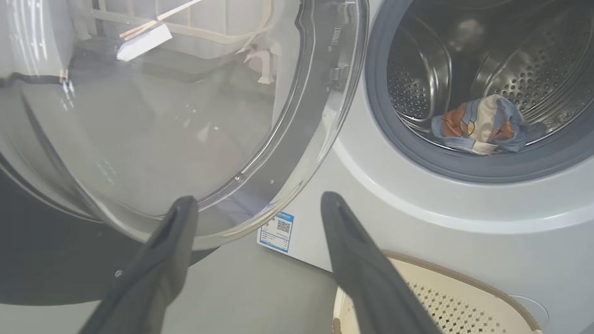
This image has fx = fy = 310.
Quick one: depth of the spot at pixel [534, 32], in mm?

669 millimeters

Quick one: depth of the spot at pixel [316, 332], in mm?

562 millimeters

Quick one: depth of the spot at pixel [392, 157], in mm?

511 millimeters

Quick one: depth of the spot at pixel [180, 313], in mm?

542 millimeters

